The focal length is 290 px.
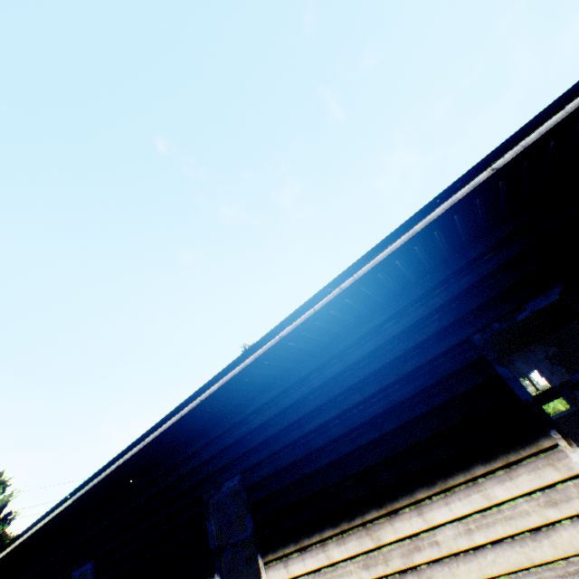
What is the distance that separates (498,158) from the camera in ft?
8.14

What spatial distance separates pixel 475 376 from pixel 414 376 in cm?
63

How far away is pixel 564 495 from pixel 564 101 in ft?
10.8

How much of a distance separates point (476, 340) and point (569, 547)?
1.82 meters

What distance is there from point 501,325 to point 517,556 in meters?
2.11

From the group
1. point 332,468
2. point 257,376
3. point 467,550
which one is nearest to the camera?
point 467,550

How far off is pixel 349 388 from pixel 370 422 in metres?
0.49

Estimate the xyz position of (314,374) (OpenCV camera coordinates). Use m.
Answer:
(0.38, 1.30, 4.39)

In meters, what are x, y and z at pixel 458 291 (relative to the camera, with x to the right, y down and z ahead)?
(2.05, 0.03, 3.51)

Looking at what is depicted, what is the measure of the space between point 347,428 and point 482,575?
1.75 metres

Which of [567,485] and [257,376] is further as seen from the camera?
[257,376]

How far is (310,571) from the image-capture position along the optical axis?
364 cm

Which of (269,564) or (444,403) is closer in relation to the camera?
(444,403)

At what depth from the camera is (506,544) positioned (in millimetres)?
2676

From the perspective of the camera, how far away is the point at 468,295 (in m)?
3.44

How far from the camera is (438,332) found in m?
3.52

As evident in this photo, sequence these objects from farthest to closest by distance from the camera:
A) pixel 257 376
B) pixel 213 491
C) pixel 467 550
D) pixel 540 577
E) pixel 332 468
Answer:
pixel 213 491
pixel 257 376
pixel 332 468
pixel 467 550
pixel 540 577

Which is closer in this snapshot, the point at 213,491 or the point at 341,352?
the point at 341,352

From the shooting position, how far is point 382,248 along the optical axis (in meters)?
2.89

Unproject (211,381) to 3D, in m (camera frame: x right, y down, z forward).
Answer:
(-1.03, 1.21, 3.82)

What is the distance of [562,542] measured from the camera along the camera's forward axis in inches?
97.6

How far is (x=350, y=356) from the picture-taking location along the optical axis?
412cm

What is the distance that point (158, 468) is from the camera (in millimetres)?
5984
